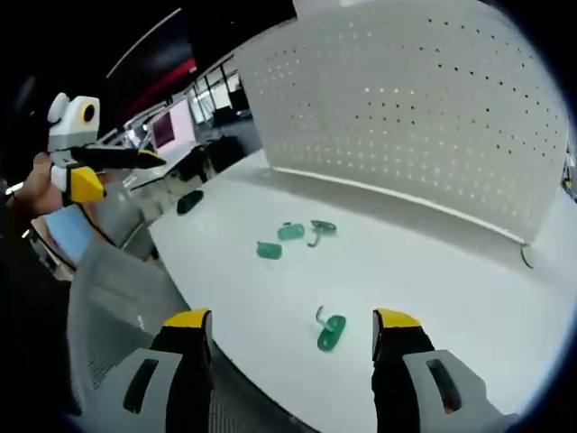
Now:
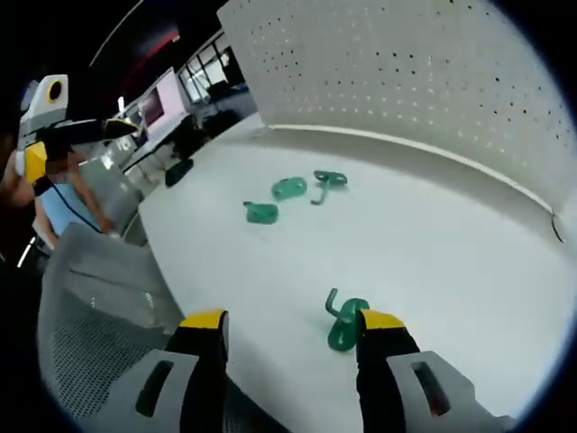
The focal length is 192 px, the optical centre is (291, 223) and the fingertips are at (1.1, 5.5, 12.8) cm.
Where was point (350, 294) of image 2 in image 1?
[334, 312]
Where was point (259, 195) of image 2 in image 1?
[265, 235]
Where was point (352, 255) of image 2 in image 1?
[336, 285]
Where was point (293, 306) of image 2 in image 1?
[292, 320]
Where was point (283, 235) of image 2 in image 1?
[284, 269]
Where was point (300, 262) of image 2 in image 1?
[298, 289]
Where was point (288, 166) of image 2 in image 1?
[290, 211]
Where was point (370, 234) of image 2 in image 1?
[352, 271]
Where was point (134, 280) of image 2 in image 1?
[154, 297]
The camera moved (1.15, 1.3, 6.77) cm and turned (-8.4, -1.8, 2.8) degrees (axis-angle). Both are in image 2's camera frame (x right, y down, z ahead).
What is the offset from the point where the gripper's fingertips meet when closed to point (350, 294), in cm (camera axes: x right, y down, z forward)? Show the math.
In image 1: (334, 312)
Lens distortion: too large to triangulate
Depth ≈ 14.4 cm
Right of the camera ≈ 4.8 cm
Down from the camera ≈ 5.8 cm
Offset = (right, down, depth) - fingertips = (4.8, 5.8, 14.4) - (1.1, 5.5, 12.8) = (3.7, 0.3, 1.6) cm
Would the fingertips close on that exact spot? no
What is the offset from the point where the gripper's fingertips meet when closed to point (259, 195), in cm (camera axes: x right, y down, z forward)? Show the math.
In image 1: (265, 235)
Lens distortion: small
Without the rotation = (265, 235) rotated by (8.4, 1.8, -2.8) degrees = (271, 208)
Shift in y = 208 - 195 = 13 px
Pixels from centre = 208 - 223 = -15 px
Depth = (focal length · move down - pixels from centre · move ahead) / shift = (192 · 1.3 - (-15) · 6.77) / 13 = (249.6 - (-101.55)) / 13 = 351.15 / 13 = 27.0 cm
Right of the camera ≈ -4.7 cm
Down from the camera ≈ -4.0 cm
Offset = (right, down, depth) - fingertips = (-4.7, -4.0, 27.0) - (1.1, 5.5, 12.8) = (-5.8, -9.5, 14.2) cm
Would the fingertips close on that exact spot? no
